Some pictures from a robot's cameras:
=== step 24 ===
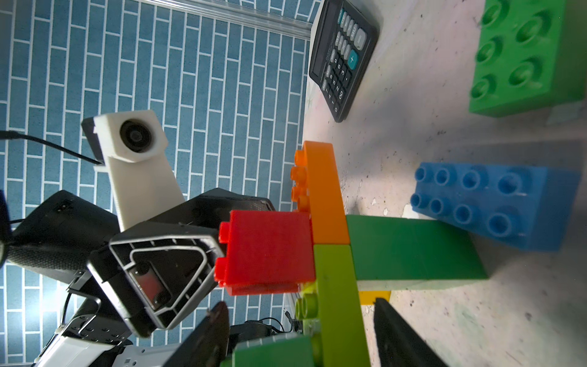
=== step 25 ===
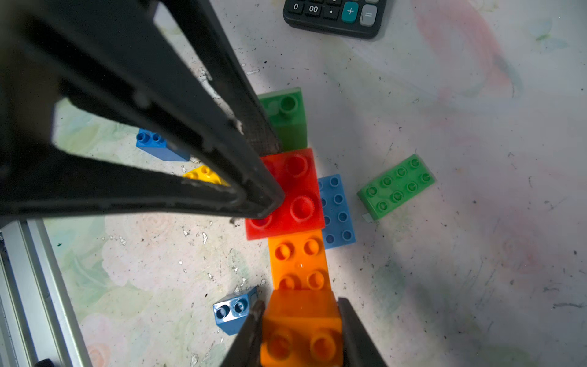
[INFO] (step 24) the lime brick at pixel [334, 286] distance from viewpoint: 0.09 m
